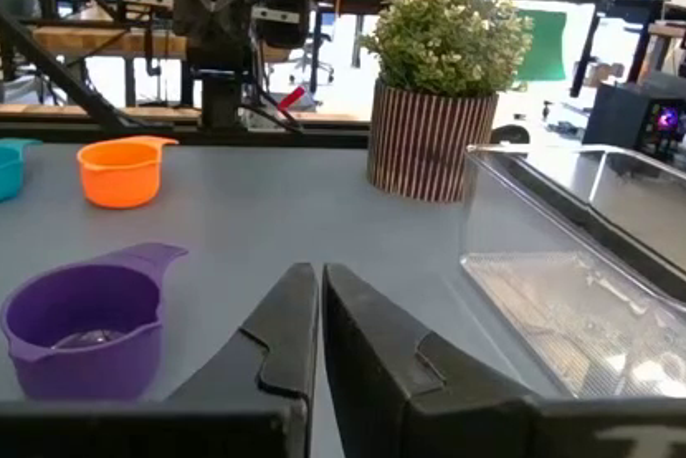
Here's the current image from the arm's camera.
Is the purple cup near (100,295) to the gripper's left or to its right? left
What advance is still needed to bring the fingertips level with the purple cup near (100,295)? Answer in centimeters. 18.6
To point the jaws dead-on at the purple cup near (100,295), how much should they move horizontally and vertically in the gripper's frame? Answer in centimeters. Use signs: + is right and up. [-11.5, -10.7]
